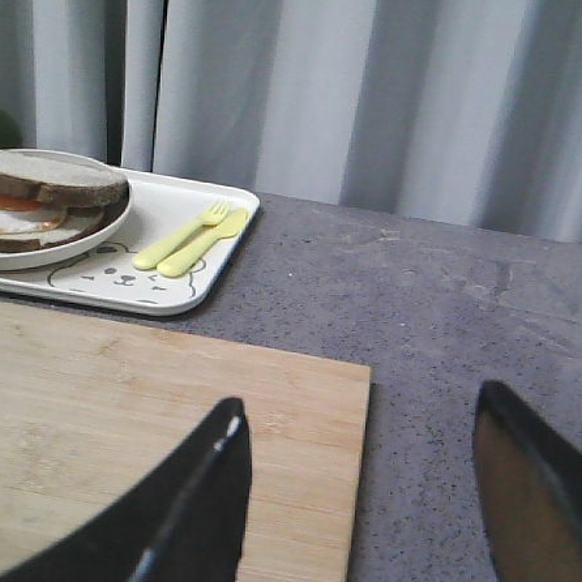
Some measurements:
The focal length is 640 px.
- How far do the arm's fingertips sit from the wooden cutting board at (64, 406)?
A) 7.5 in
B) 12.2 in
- B
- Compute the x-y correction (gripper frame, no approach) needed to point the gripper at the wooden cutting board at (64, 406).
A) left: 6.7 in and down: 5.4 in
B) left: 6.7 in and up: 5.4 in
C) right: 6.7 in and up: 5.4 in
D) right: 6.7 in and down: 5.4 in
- A
